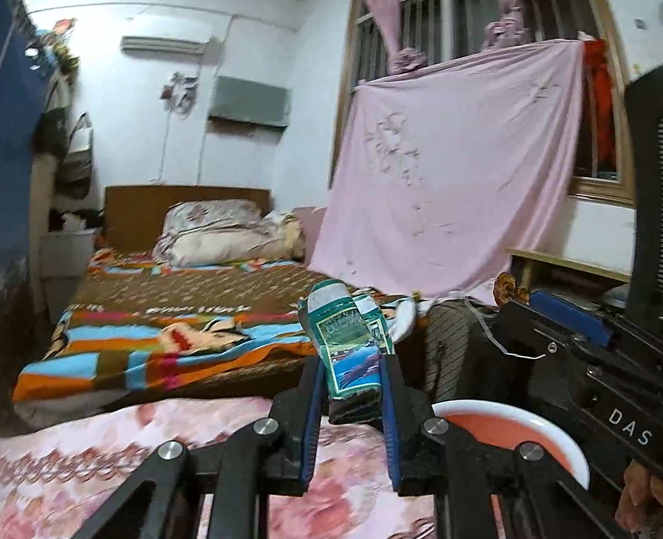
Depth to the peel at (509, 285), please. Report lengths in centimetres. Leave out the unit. 16.5
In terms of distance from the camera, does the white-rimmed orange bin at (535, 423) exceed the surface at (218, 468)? yes
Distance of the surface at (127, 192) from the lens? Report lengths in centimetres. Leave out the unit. 199.8
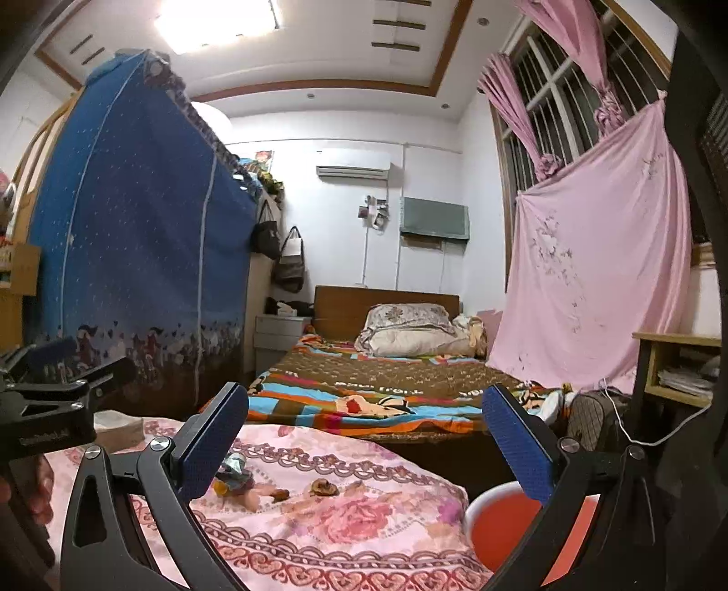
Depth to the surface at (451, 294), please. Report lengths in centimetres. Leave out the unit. 276.5
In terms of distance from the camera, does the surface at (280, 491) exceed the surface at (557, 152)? no
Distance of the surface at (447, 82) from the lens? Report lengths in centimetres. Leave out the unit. 220.4
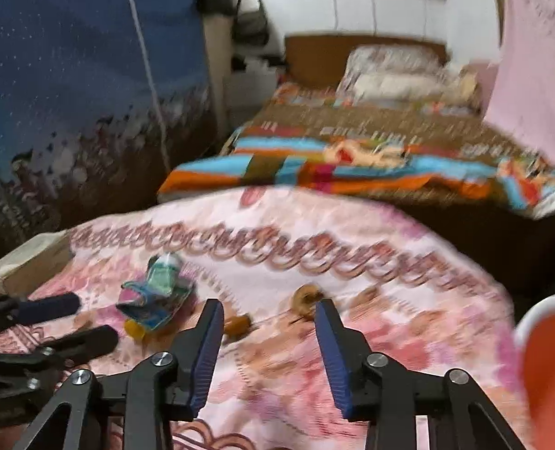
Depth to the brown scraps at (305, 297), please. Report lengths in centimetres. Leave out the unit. 18.5
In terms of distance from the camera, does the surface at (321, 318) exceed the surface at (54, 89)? no
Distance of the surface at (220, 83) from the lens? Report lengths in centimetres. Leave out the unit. 189.6
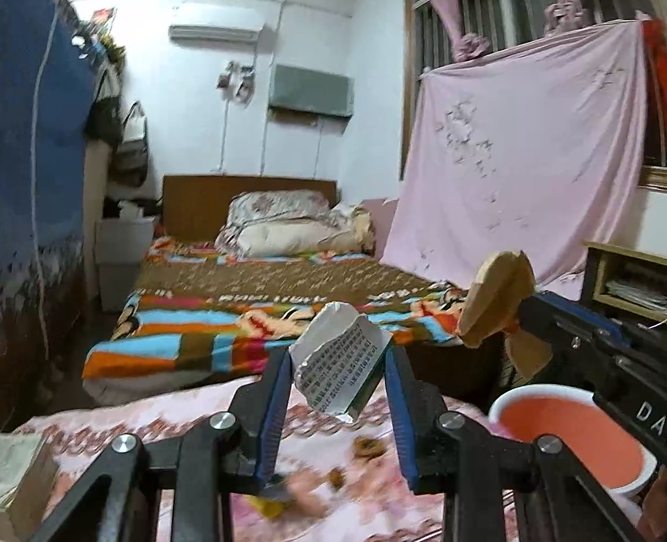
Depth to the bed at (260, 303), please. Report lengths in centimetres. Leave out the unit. 109.6
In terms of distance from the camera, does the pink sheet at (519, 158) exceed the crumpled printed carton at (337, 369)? yes
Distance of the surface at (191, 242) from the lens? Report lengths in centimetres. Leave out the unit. 228.0
